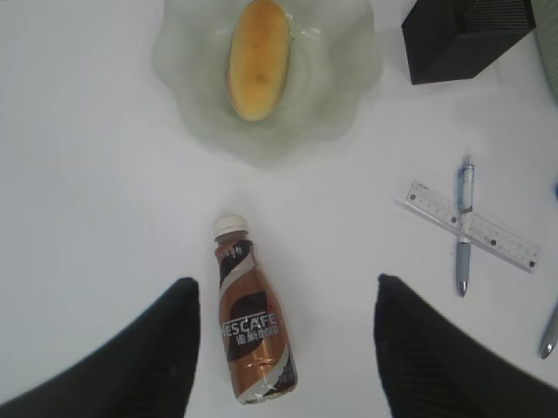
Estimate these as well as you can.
1. Looking at the coffee bottle located at (251,335), how wide is it? [millimeters] Answer in a sentence.
It measures about 55mm.
2. How long is the coffee bottle located at (251,335) from one end to the other? [millimeters] Tell me briefly.
Looks like 165mm.
3. Checking: how far is the coffee bottle located at (251,335) from my camera right now? [millimeters] Tell me briefly.
About 367mm.
